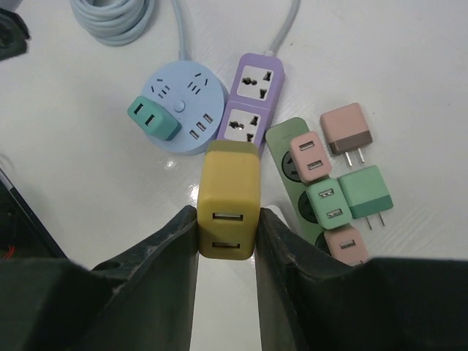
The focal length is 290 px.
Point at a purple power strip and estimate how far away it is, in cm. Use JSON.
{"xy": [259, 80], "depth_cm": 30.7}
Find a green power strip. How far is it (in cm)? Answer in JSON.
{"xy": [278, 137], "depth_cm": 30.2}
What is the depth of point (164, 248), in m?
0.083
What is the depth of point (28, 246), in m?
0.408
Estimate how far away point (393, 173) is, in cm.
30.1
